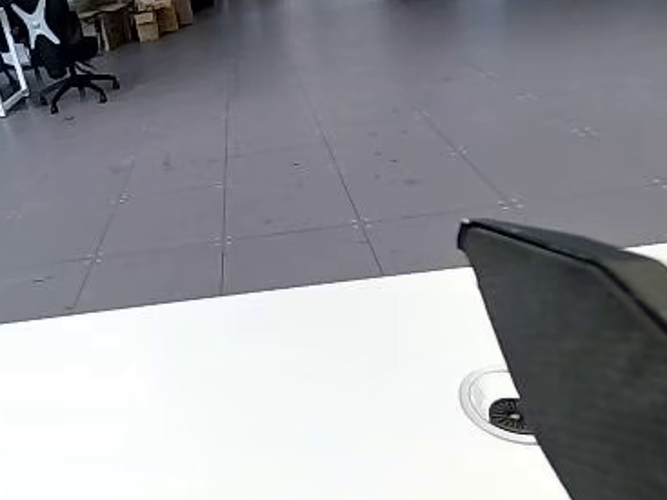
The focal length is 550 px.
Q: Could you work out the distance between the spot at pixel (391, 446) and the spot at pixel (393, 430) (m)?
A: Roughly 0.014m.
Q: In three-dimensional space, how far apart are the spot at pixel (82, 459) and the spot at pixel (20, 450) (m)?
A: Somewhere around 0.056m.
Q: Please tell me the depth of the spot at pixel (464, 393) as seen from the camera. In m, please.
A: About 0.404m.
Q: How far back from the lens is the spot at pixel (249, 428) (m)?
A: Roughly 0.388m from the viewpoint.
